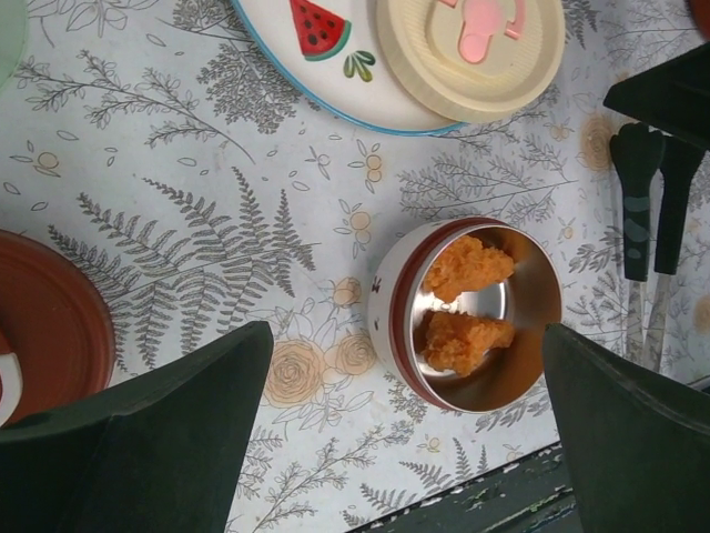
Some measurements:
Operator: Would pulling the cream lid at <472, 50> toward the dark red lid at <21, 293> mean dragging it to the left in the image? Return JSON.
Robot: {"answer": "yes"}
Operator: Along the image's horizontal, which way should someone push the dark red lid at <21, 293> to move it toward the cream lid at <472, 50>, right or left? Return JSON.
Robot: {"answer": "right"}
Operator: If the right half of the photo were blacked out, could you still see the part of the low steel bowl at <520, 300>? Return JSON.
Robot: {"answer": "no"}
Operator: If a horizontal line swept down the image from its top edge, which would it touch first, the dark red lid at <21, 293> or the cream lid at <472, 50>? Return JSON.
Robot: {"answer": "the cream lid"}
